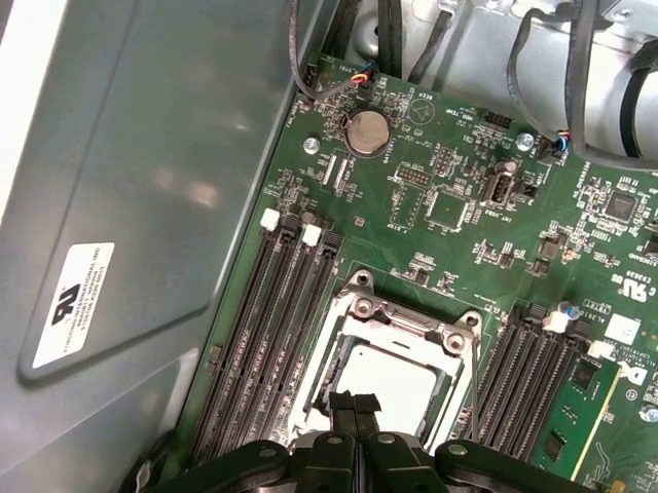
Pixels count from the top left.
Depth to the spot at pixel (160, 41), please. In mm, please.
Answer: 91
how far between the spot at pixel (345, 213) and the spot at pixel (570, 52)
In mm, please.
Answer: 108
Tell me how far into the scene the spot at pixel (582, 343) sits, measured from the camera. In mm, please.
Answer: 182
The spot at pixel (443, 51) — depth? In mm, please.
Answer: 206
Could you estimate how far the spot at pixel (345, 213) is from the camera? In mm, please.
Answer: 199
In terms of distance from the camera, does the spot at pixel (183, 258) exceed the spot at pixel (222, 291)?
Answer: Nope.
